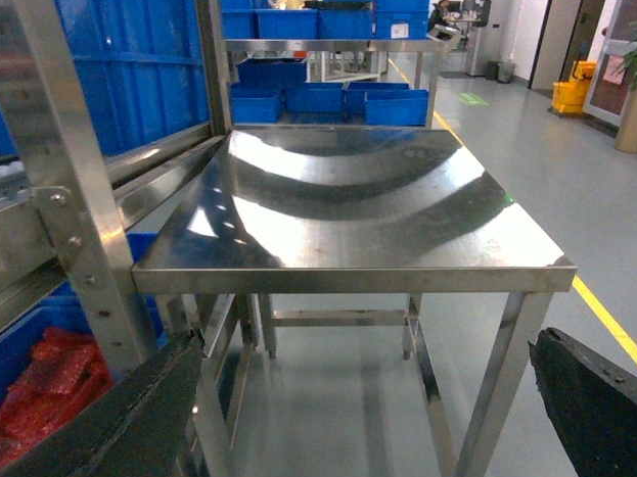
**Question:** Is the spot at (188,77) farther from the camera than the spot at (245,354)?
**Answer:** No

**Question:** Estimate how far the spot at (418,222) lies from the spot at (58,133) in the physical scene.
**Answer:** Approximately 44.9 cm.

**Question:** depth of the spot at (418,222)
**Answer:** It's 60.2 cm away.

**Question:** Could you estimate how far the spot at (96,74) is from the camera?
**Answer:** Its depth is about 69.8 cm.

**Question:** Out of the spot at (352,169) and the spot at (58,133), which is closer in?
**Answer:** That's the spot at (58,133).

**Question:** Does the spot at (472,204) sit beyond the 46 cm mark from the camera?
**Answer:** Yes

